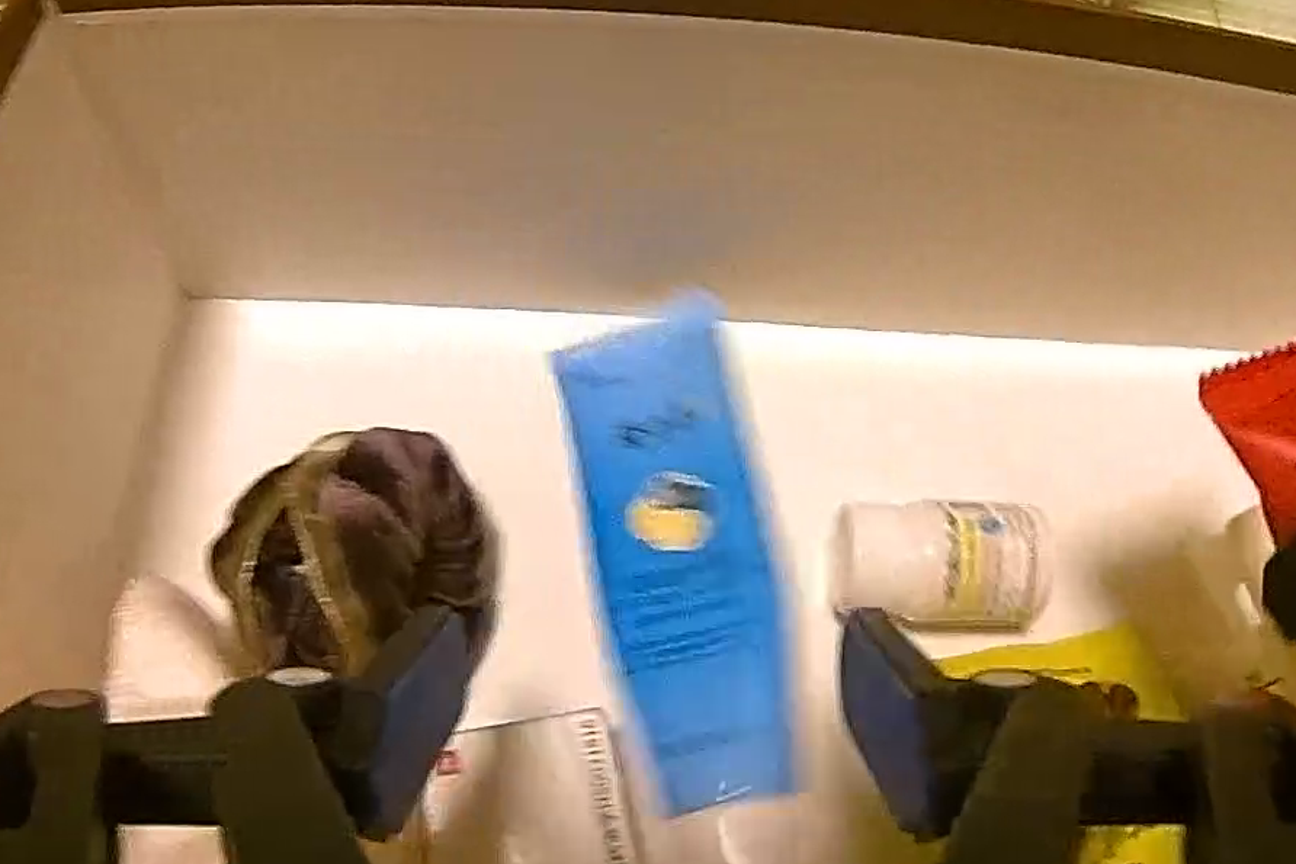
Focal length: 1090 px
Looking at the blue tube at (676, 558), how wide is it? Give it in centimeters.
4.1 cm
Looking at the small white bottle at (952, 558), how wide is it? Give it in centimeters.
2.9 cm
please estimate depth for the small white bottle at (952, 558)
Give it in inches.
8.9 in
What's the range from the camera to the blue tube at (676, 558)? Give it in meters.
0.240 m
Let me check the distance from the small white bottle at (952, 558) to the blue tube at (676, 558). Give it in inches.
2.4 in
